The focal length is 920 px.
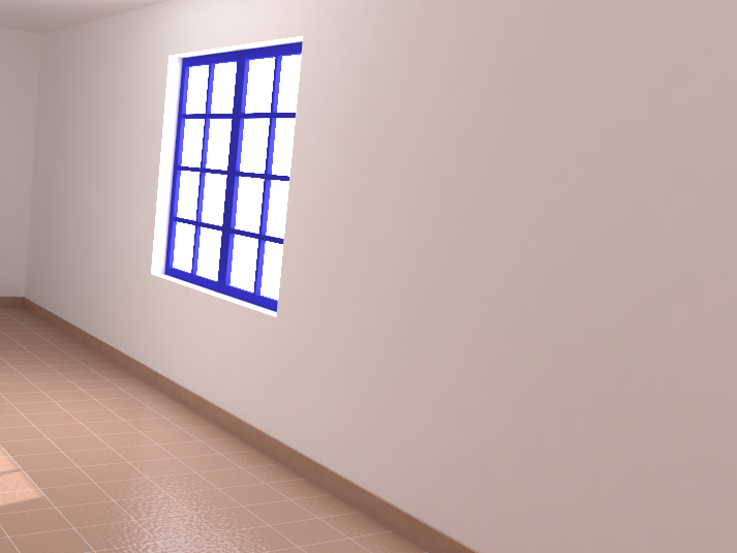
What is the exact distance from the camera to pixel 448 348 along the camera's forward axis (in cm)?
362

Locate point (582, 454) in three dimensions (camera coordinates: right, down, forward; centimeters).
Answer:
(71, 59, 303)

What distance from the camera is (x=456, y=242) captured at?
3598 mm

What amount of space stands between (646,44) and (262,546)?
2.30m

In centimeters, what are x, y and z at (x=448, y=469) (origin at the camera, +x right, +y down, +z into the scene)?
(31, 76, 359)

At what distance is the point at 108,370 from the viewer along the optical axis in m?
6.36

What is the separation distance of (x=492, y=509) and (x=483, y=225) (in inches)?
41.7

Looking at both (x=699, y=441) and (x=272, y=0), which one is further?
(x=272, y=0)

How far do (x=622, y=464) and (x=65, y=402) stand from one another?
3600 millimetres

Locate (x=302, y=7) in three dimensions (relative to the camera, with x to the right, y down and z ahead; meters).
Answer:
(-0.33, -1.35, 4.64)

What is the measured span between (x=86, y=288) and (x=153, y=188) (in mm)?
1463

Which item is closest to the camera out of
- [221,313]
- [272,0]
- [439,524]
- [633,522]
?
[633,522]

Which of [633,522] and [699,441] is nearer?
[699,441]

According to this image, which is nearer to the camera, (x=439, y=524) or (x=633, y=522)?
(x=633, y=522)

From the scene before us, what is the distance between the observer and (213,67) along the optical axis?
5735 mm

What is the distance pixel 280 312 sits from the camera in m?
4.72

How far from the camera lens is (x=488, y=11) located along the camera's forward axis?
349 cm

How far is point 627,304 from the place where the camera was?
2.89m

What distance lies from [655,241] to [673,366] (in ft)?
1.28

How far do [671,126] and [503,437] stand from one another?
127 centimetres

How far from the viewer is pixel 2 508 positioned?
371cm

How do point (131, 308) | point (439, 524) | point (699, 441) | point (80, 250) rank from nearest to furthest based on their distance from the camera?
point (699, 441)
point (439, 524)
point (131, 308)
point (80, 250)

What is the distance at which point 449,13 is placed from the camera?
145 inches
